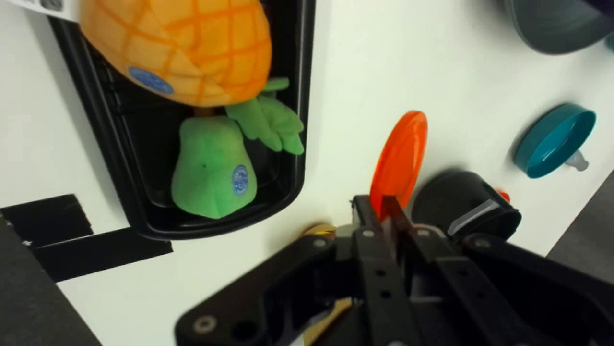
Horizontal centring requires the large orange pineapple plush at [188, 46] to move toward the right.
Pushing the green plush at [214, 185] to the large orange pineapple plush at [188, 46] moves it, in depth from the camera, closer
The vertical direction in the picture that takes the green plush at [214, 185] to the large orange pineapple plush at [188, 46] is up.
